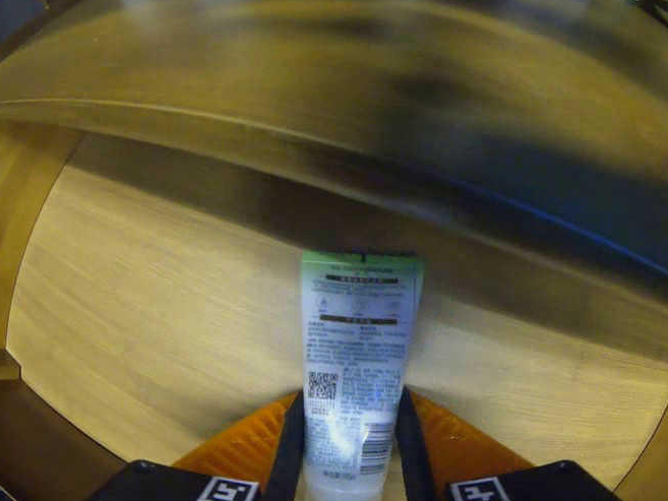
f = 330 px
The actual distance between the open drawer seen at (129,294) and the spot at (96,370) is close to 65 millimeters.
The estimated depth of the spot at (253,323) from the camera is 154 millimeters.
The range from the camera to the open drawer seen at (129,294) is 160 millimeters.
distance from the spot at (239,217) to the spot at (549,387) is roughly 193 millimeters
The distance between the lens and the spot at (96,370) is 154 millimeters.
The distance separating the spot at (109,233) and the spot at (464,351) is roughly 210 millimeters.
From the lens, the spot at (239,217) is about 163 millimeters away.
